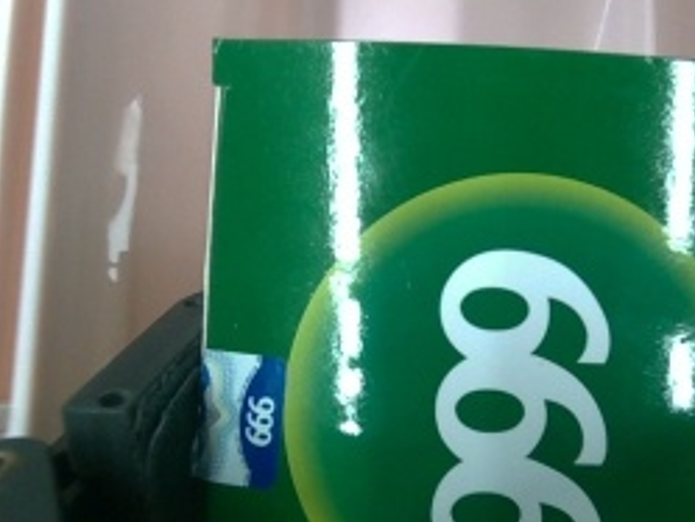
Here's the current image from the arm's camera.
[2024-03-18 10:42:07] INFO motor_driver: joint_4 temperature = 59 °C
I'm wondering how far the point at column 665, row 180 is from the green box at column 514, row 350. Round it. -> 0.03 m
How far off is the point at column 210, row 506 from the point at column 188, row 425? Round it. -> 0.01 m
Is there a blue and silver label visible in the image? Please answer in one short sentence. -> Yes, a blue and silver label is visible.
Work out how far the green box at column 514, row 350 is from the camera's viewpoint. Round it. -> 0.07 m
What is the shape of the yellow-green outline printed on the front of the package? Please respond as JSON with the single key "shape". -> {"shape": "circle"}
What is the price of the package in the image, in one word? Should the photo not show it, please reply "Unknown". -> Unknown
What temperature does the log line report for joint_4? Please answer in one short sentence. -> The log line reports a temperature of 59 °C for joint_4.
